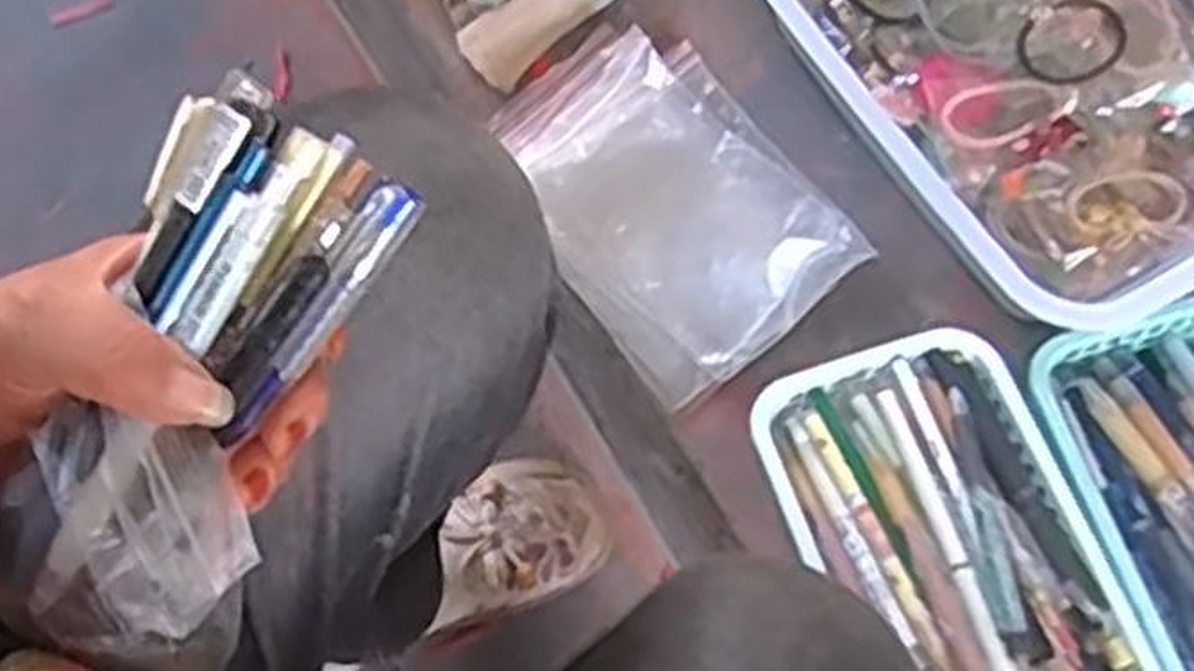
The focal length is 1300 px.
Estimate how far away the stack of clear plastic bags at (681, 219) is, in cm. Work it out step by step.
Endpoints: (561, 64), (778, 342)
Actual size ≈ 19.1 cm
Size in the image = sqrt((778 - 561)^2 + (342 - 64)^2) = 353 px
Depth = focal length * actual size / size in the image = 1300 * 19.1 / 353 = 70.3 cm
